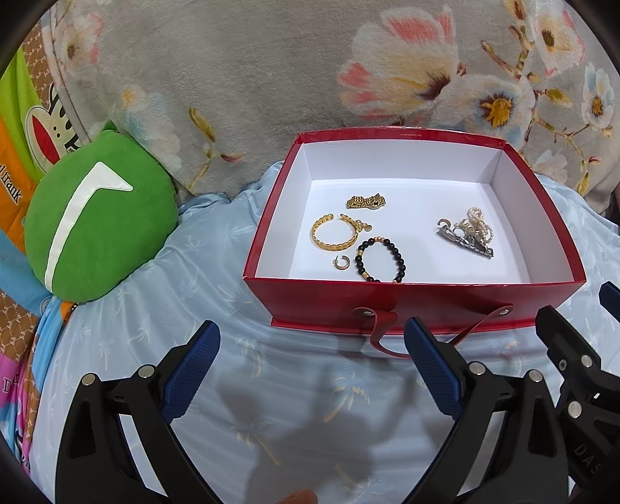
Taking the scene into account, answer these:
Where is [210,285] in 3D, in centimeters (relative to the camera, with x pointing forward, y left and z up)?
(28.7, 12.9, -4.3)

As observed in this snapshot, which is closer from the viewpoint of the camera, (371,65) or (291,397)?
(291,397)

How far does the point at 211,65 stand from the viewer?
236 millimetres

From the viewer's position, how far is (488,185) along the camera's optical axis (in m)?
0.310

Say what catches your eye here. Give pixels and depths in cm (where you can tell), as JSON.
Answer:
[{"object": "pale blue bedsheet", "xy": [217, 271], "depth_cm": 29.8}, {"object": "green cushion", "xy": [93, 232]}, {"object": "small ring", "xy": [341, 262]}, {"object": "red box", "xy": [411, 301], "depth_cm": 16.3}, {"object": "gold bangle", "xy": [334, 232]}, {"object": "black bead bracelet", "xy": [382, 259]}]

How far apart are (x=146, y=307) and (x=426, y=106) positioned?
0.508m

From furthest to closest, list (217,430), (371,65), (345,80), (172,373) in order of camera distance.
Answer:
(345,80) → (371,65) → (217,430) → (172,373)

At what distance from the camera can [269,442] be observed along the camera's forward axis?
6.05 inches

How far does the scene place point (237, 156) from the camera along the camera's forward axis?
14.42 inches

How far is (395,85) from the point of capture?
0.258 meters

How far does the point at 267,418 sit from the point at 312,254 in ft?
0.635

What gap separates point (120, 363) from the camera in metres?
0.214

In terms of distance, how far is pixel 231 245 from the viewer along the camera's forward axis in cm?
31.5

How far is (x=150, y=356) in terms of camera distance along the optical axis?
22.2 centimetres

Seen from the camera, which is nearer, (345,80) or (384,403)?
(384,403)

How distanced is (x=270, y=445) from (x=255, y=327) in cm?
12.6

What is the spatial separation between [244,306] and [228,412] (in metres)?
0.124

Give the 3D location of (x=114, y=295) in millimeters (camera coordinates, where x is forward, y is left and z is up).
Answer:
(305, 338, -76)
